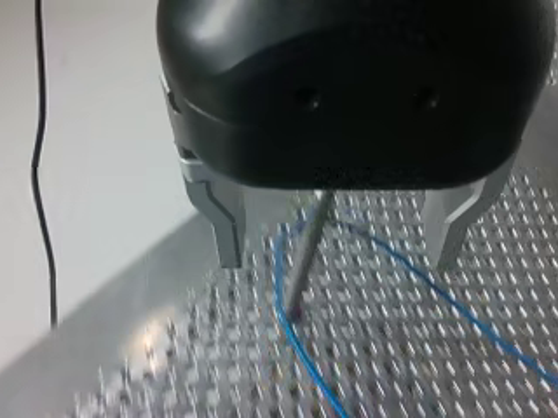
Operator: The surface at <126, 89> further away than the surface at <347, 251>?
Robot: Yes
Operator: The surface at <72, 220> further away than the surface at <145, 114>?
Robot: No
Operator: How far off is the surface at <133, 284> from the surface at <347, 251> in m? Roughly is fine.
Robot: 0.17 m
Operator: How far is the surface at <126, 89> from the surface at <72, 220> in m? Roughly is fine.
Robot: 0.15 m
